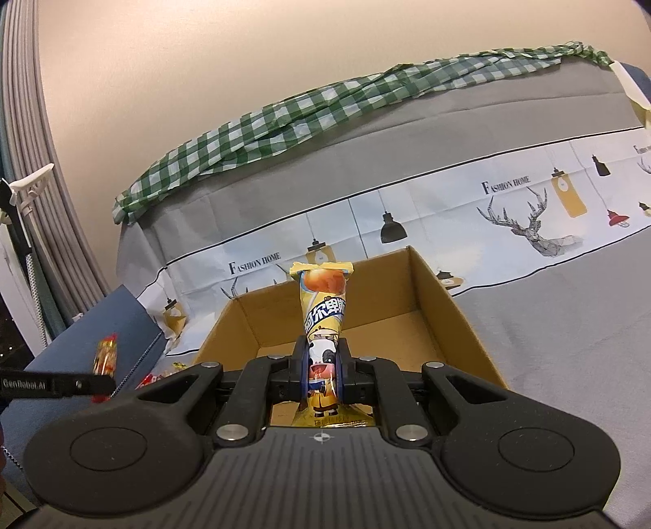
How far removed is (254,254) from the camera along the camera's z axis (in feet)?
2.302

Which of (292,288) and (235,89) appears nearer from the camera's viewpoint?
(292,288)

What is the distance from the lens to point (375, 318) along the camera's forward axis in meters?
0.454

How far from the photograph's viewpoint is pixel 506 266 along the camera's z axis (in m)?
0.497

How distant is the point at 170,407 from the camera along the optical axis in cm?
6.1

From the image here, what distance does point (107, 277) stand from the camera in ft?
3.322

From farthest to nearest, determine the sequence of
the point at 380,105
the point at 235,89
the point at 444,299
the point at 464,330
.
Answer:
1. the point at 235,89
2. the point at 380,105
3. the point at 444,299
4. the point at 464,330

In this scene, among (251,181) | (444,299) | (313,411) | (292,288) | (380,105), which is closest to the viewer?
(313,411)

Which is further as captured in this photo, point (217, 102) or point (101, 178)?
point (101, 178)

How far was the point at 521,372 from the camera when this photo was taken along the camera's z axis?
0.294 metres

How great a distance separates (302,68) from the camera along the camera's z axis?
2.319 feet

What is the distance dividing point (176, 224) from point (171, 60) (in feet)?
1.855

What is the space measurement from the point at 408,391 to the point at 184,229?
0.744 meters

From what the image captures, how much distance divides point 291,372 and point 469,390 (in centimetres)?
5.7

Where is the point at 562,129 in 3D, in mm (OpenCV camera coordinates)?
(627, -374, 540)

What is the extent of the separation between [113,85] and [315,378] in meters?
1.193

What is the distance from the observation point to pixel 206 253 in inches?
27.74

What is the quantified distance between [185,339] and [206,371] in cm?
62.1

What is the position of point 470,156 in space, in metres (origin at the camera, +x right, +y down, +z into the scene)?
(0.338, -0.266, 0.599)

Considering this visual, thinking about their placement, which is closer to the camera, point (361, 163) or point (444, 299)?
point (444, 299)

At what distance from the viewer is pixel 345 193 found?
65.6 cm

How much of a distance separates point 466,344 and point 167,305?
66.2 cm

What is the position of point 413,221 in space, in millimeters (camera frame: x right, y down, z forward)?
(196, -112, 629)
